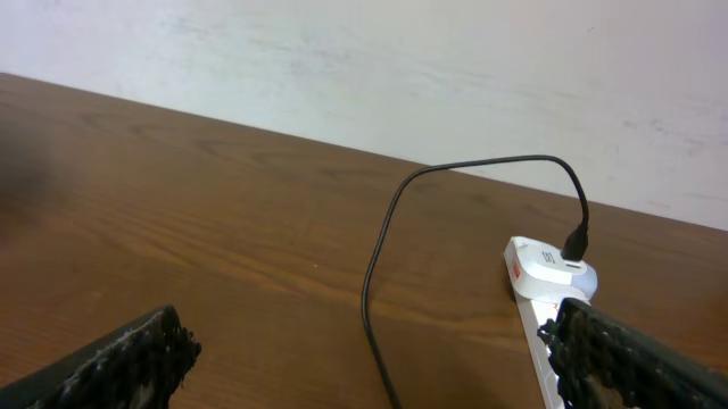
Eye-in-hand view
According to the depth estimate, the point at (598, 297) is 37.8 centimeters from the camera.
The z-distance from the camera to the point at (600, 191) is 58.9 centimeters.
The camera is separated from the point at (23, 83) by 66.9 centimeters.
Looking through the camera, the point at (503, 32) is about 50.7 centimeters away.
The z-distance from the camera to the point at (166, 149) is 52.6 centimeters.
